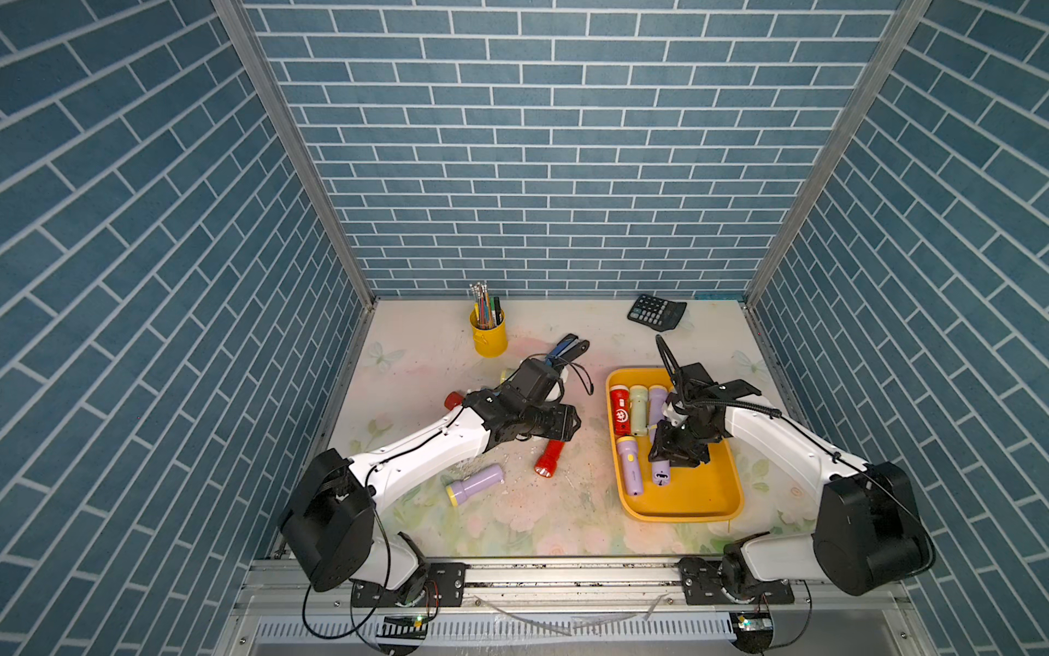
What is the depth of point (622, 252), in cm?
115.5
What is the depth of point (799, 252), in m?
1.071
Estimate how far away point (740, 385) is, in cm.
64.6
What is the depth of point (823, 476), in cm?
46.2
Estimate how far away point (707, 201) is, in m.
1.027
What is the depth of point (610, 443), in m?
0.866
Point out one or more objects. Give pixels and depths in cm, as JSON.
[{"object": "green flashlight", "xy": [639, 394], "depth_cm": 98.2}, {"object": "red flashlight with white logo", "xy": [619, 396], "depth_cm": 98.7}, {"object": "black desk calculator", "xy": [659, 315], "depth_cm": 117.5}, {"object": "pens in cup", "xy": [488, 313], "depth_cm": 105.3}, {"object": "yellow pen holder cup", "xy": [491, 343], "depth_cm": 105.3}, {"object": "aluminium front rail", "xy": [508, 608], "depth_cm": 73.4}]
